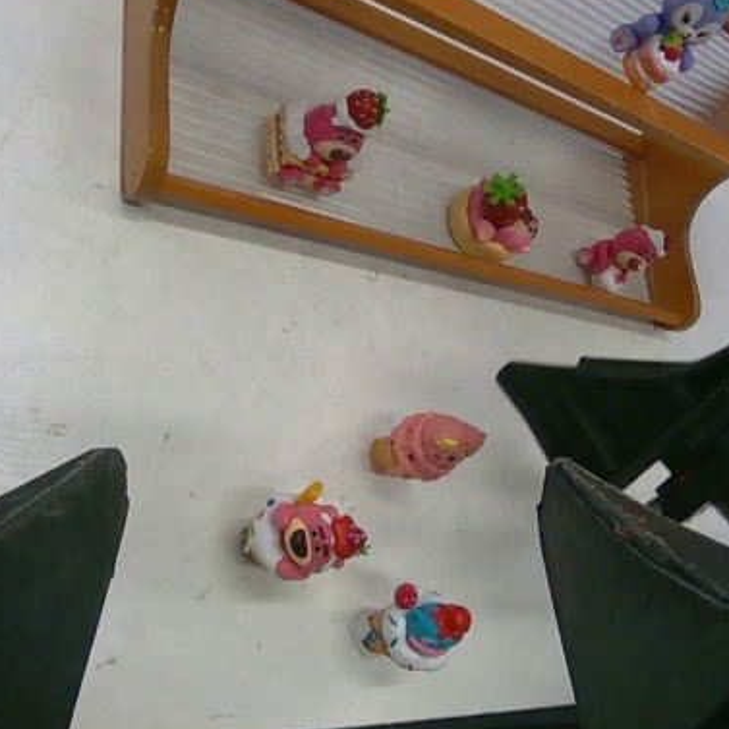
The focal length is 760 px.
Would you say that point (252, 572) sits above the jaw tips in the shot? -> no
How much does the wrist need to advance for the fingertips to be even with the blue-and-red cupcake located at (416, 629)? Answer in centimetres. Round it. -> 6
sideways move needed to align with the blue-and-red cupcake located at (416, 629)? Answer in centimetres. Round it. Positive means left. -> -3
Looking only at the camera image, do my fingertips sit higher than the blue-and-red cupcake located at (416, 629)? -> yes
